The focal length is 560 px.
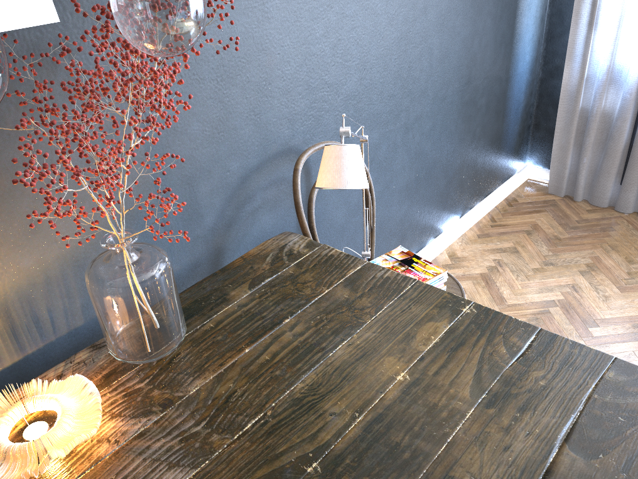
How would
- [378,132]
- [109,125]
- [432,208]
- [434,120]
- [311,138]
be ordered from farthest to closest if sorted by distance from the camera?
[432,208]
[434,120]
[378,132]
[311,138]
[109,125]

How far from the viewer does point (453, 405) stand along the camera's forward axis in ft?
3.56

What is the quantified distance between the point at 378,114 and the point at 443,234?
0.96m

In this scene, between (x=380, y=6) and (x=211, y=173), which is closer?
(x=211, y=173)

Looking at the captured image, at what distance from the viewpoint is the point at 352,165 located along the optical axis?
1.16m

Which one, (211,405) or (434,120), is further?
(434,120)

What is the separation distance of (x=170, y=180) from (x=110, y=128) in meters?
0.23

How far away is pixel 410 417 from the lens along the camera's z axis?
1.07m

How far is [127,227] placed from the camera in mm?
1451

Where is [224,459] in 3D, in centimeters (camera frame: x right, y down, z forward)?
(-17, 40, 101)

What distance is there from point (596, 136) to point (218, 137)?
93.0 inches

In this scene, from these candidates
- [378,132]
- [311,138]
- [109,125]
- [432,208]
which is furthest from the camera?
[432,208]

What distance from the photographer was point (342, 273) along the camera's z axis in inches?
59.2

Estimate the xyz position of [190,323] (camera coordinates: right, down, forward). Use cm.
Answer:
(-31, 21, 136)

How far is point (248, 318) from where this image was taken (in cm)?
136

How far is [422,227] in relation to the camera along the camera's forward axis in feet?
8.97

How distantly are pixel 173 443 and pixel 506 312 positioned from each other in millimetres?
1782

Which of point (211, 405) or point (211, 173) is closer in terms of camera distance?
point (211, 405)

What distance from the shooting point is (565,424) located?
3.38ft

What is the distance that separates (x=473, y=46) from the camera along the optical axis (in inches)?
102

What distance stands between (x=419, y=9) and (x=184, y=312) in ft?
4.93

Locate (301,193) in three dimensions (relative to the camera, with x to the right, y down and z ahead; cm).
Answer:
(-6, -16, 195)

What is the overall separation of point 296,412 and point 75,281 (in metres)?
0.67
